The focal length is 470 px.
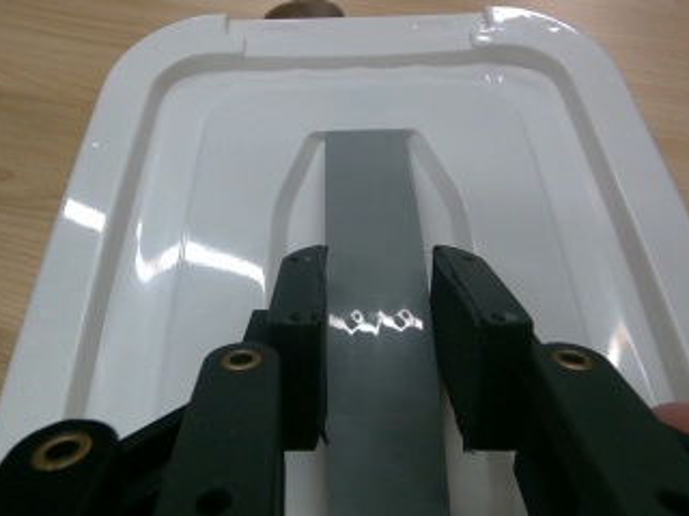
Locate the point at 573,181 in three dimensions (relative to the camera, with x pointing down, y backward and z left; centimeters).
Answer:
(-2.7, -16.5, -8.1)

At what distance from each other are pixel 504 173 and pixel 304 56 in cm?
9.4

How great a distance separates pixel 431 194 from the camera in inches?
6.37

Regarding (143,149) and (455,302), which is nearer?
(455,302)

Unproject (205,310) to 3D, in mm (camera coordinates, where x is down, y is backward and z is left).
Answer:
(15, -131, 39)

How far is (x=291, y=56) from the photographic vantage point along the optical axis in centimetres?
19.3

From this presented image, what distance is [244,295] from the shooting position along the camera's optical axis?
13.3 centimetres

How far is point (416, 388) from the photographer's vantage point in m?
0.093

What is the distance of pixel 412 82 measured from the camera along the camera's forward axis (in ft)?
0.626

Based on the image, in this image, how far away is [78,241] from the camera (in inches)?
5.62

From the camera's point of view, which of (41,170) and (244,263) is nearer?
(244,263)

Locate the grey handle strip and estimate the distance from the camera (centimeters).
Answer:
(371,205), 13.7 centimeters

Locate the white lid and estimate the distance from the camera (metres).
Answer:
[156,216], 0.160 metres

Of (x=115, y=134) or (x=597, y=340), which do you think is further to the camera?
(x=115, y=134)

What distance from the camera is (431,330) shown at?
0.330 feet

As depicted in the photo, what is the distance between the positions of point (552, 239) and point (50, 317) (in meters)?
0.149

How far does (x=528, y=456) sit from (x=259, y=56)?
0.583ft

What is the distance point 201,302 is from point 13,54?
252 millimetres

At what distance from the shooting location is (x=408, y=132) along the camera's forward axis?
171mm
